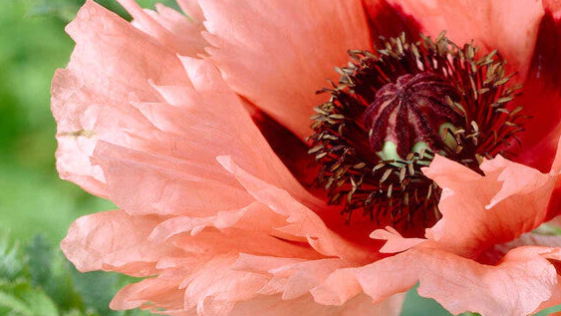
<question>I want to know how far the pink poppy flower seen at column 399, row 104 is from the camera.</question>
<answer>roughly 0.360 m</answer>
<question>Across, is the dark maroon flower center seen at column 410, row 126 bigger than 0.03 m? (yes/no)</question>
<answer>yes</answer>
<question>Tell me the distance between the pink poppy flower seen at column 399, row 104 and the dark maroon flower center seen at column 410, row 126.</question>
<answer>roughly 0.005 m</answer>
